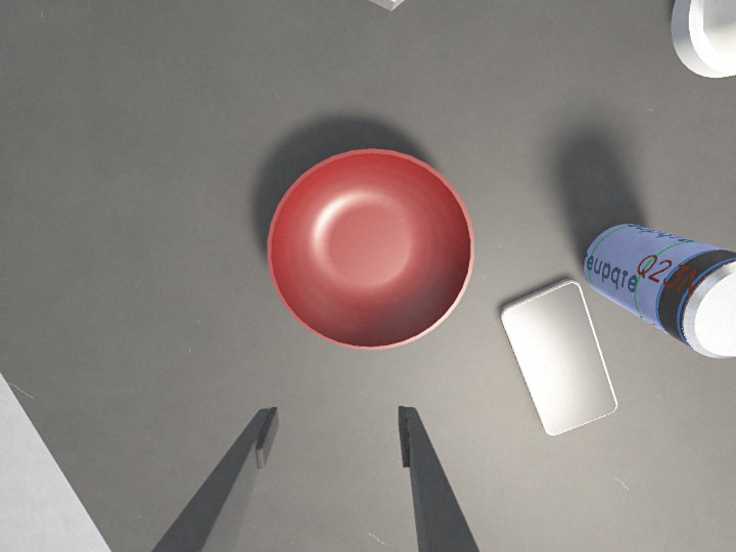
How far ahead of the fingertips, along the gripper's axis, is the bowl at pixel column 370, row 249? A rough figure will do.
0.24 m
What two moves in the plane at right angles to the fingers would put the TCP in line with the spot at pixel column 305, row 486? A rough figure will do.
left by 0.06 m and down by 0.26 m
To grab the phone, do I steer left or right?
right
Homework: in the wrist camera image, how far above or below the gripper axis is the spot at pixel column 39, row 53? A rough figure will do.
up by 0.14 m
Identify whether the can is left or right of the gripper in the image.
right
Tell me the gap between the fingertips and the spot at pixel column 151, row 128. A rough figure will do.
0.30 m
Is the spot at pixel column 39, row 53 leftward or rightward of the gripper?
left
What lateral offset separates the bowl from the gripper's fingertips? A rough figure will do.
right by 0.01 m
